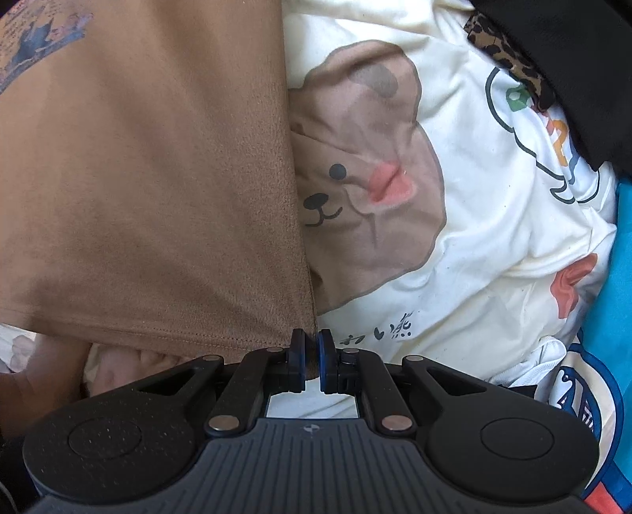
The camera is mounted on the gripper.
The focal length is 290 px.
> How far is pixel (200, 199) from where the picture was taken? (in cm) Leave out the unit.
13.4
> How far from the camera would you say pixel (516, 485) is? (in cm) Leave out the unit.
3.2
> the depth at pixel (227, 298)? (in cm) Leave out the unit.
14.2
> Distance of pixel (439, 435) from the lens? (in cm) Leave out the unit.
5.1
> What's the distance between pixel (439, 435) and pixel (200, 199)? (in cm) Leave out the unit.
13.6
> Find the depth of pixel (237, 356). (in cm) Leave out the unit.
14.5
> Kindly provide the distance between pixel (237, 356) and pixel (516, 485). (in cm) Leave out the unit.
13.7
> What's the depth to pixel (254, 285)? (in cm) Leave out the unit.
14.0
